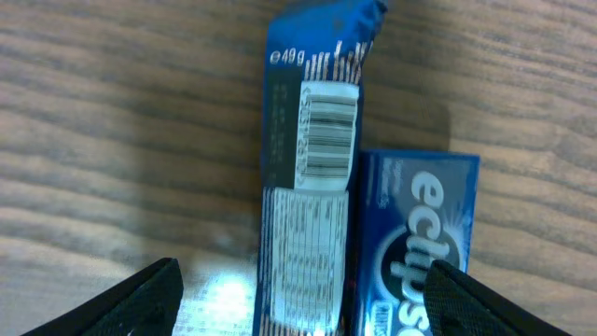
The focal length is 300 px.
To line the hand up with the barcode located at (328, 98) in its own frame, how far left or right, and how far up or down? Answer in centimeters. It's 1 cm right and 5 cm up.
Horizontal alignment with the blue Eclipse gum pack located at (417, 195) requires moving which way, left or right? The blue Eclipse gum pack located at (417, 195)? right.
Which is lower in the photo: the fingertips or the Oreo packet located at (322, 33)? The fingertips are lower in the photo.
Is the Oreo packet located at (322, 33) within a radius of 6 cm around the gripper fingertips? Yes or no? No
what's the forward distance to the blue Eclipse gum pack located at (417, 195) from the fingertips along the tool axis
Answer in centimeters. It's 1 cm.
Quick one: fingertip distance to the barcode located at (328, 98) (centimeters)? That's about 5 cm.
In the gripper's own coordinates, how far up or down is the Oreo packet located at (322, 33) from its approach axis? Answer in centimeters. Shift 7 cm up.
